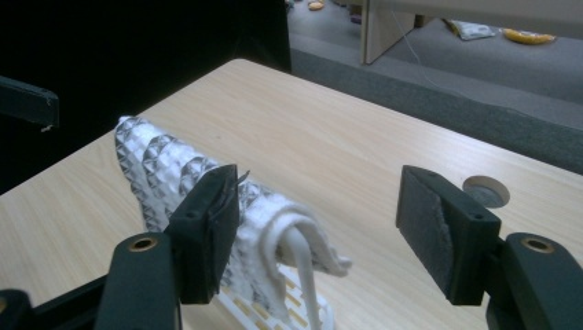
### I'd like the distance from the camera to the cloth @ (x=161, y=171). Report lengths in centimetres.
16.7 centimetres

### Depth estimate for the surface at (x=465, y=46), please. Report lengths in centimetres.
174.6 centimetres

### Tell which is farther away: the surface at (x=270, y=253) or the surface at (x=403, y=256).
the surface at (x=403, y=256)

